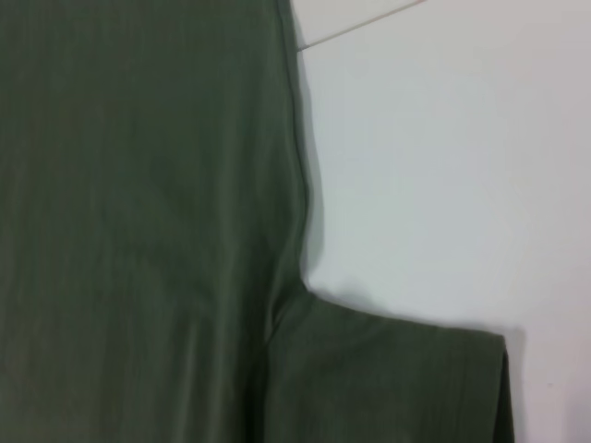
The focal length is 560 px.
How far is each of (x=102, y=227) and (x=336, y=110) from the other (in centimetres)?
14.8

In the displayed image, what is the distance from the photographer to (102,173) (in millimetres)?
336

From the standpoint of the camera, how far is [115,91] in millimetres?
359

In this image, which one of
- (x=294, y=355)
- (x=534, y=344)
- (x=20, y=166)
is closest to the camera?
(x=534, y=344)

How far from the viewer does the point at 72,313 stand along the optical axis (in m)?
0.304

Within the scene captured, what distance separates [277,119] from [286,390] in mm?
138

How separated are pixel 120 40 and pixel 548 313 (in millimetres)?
311

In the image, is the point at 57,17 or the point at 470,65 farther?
the point at 57,17

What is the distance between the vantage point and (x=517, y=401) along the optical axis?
0.670 feet

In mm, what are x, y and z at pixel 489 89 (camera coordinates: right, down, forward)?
(85, -61, 255)

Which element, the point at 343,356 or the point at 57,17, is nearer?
the point at 343,356

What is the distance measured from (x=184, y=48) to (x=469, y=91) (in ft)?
0.594

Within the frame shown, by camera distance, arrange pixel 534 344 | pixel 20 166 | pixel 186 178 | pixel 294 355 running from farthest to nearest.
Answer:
pixel 20 166
pixel 186 178
pixel 294 355
pixel 534 344

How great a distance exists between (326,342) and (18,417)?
0.570ft

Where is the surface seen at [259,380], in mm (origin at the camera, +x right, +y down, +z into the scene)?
(-18, 69, 245)

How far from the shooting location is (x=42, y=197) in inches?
13.74

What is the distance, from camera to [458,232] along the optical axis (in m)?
0.236

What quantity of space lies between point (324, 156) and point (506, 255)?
99 mm

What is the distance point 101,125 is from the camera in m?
0.353

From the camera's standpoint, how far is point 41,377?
11.66 inches

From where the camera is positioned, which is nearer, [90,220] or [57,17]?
[90,220]

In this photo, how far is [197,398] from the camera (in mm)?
252

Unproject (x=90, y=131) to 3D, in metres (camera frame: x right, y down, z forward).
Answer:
(-0.132, -0.057, 0.354)
